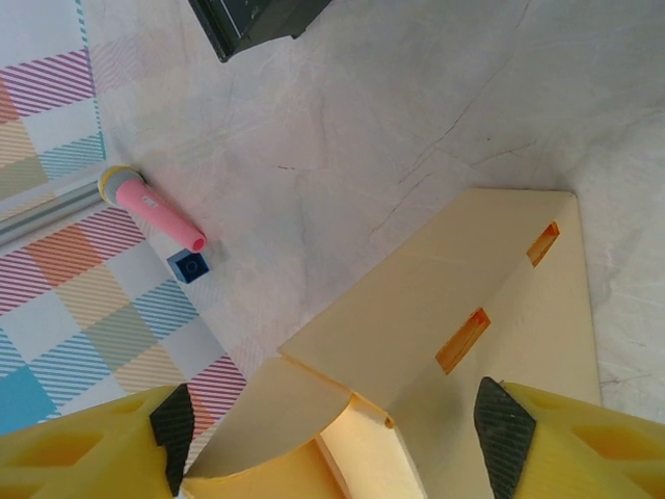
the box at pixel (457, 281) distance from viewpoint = 117 millimeters
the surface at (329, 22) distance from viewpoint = 171 millimeters
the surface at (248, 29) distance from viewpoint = 149 millimeters
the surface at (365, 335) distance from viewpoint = 110 millimeters
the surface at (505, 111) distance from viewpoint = 136 millimeters
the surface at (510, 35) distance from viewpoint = 123 millimeters
